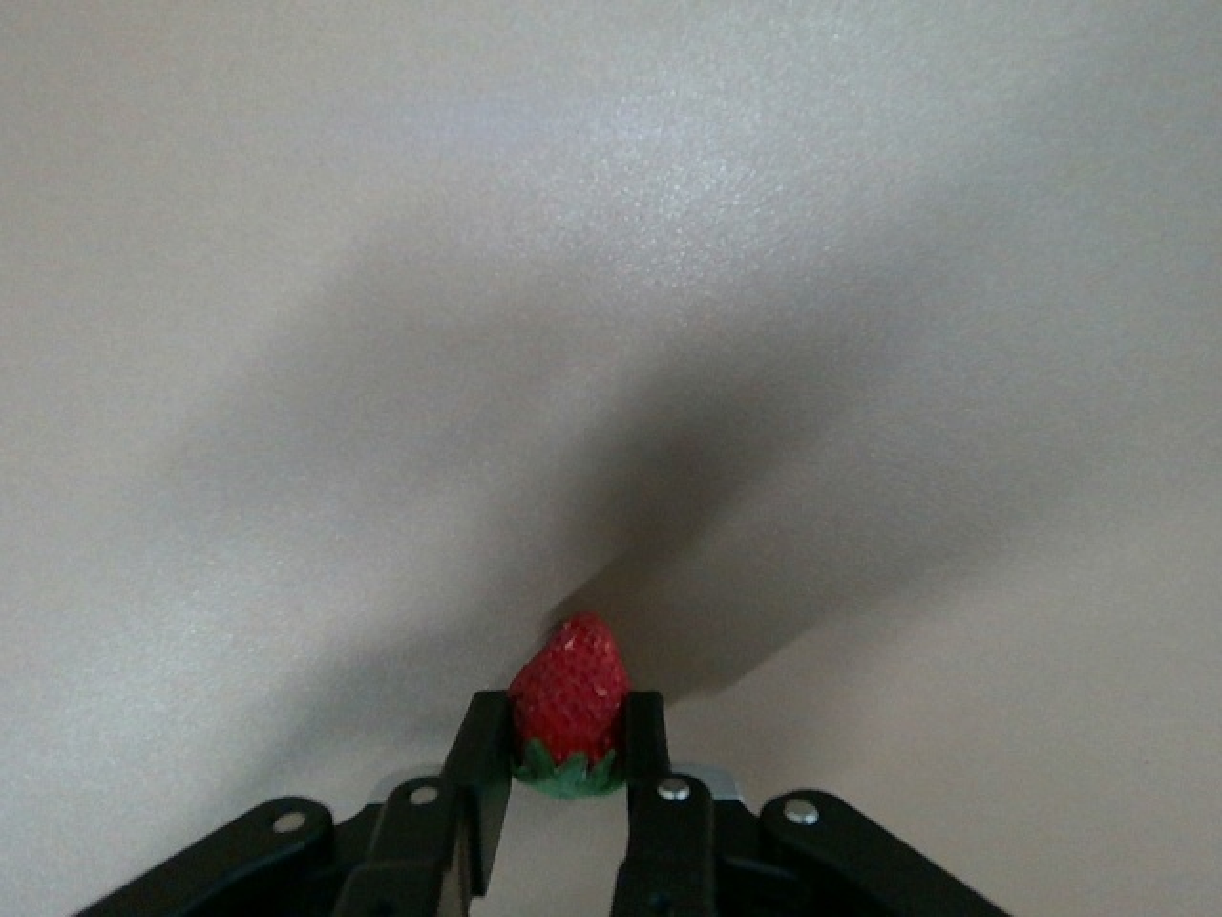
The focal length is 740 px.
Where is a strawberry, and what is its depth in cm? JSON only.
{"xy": [566, 696], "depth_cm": 15.0}
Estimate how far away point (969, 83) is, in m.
0.14
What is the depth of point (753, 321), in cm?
15.3
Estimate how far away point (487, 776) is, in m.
0.13
